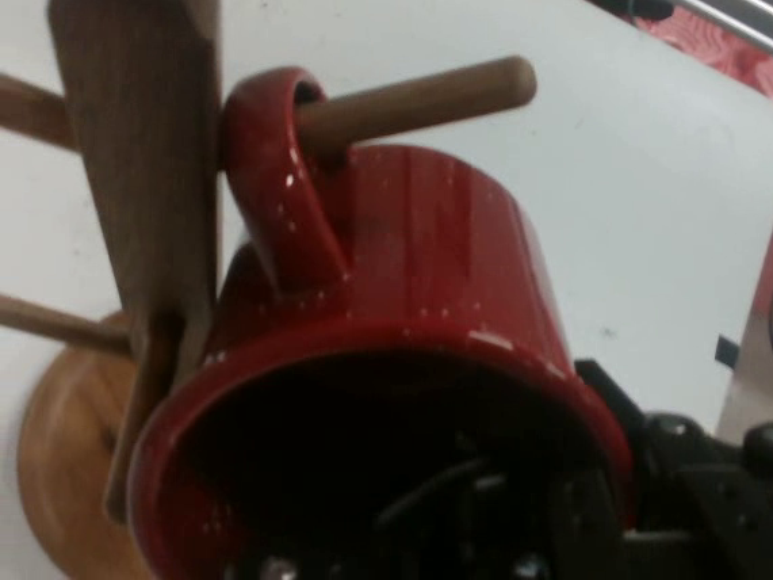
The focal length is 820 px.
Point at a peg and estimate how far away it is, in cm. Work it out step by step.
Position in the image: (418, 99)
Edges: (298, 133), (536, 77)
Size in the image = √((536 - 298)² + (133 - 77)²) = 244 px
Real size ≈ 4.6 cm
Distance from the camera = focal length × real size / size in the image = 820 × 4.6 / 244 = 15.5 cm
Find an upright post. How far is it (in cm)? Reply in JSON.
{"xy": [137, 105], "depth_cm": 13.3}
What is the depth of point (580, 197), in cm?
52.0
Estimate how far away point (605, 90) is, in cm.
56.3
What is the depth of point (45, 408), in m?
0.374
